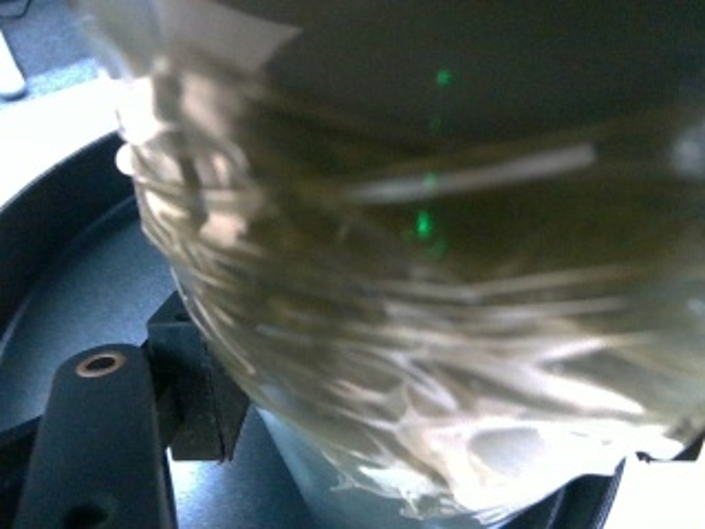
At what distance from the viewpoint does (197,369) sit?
0.087 metres

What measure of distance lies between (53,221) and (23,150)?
9.3cm

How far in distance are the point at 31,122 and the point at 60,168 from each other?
114 mm

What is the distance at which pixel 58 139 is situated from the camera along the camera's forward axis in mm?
296

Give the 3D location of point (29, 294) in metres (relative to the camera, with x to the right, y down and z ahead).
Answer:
(-0.146, 0.013, 0.223)

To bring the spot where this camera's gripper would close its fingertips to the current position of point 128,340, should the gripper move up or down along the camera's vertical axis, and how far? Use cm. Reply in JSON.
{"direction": "down", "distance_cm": 3.1}

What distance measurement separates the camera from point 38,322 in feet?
0.708

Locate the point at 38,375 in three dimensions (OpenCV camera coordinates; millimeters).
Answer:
(-128, 46, 201)

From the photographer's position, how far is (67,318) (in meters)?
0.217

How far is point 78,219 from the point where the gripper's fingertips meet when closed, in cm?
19.9

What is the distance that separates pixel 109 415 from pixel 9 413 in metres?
0.165

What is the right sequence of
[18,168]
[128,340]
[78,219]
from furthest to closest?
[18,168] > [78,219] > [128,340]

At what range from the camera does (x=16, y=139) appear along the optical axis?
296 millimetres

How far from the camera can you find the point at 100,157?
9.30 inches

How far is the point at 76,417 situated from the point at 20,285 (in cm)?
18.9

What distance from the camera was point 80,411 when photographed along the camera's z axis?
67mm

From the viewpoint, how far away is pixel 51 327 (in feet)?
0.703

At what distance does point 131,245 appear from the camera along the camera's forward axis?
0.792 ft

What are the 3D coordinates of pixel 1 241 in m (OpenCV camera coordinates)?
(-0.148, -0.010, 0.208)

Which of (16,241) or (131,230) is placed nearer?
(16,241)

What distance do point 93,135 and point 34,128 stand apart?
38mm

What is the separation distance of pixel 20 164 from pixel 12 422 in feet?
0.531

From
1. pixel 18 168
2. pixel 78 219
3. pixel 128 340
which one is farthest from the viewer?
pixel 18 168

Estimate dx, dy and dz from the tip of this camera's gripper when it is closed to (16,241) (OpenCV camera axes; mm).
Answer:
(-162, -12, 104)

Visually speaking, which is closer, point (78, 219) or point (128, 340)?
point (128, 340)
